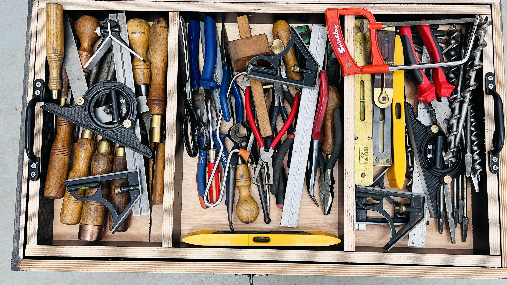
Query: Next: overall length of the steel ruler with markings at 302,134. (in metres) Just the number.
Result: 0.308
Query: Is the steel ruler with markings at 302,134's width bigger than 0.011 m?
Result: Yes
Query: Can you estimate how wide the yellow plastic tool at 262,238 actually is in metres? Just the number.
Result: 0.020
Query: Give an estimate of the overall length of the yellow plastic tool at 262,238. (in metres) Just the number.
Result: 0.227
